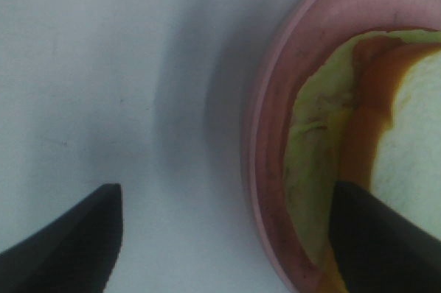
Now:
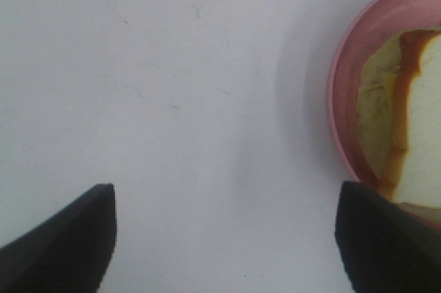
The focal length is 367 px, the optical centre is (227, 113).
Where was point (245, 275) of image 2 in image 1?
out of view
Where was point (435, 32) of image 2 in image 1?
[411, 50]
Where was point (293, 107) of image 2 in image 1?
[185, 159]
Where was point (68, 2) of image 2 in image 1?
out of view
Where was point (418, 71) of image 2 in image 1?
[389, 121]
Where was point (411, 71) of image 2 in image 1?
[376, 118]
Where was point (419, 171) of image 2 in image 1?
hidden
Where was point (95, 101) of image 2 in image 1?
out of view
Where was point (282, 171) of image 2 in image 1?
[169, 266]
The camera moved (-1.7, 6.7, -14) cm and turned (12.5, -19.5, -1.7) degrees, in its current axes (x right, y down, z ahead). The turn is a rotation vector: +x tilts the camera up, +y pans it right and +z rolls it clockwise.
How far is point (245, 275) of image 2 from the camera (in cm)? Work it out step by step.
In image 1: out of view, so can't triangulate
Depth by eye ≈ 29.3 cm
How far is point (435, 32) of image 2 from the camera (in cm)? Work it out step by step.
In image 1: (411, 50)
Lens distortion: small
With the camera's turn undone = (411, 50) rotated by (-12.5, 19.5, 1.7) degrees = (605, 134)
Shift in x = 605 - 435 = 170 px
Pixels from centre = 605 - 227 = 378 px
Depth = (focal length × move right - pixels from centre × move ahead) / shift = (367 × (-1.7) - 378 × (-14)) / 170 = (-623.9 - (-5292)) / 170 = 4668.1 / 170 = 27.5 cm
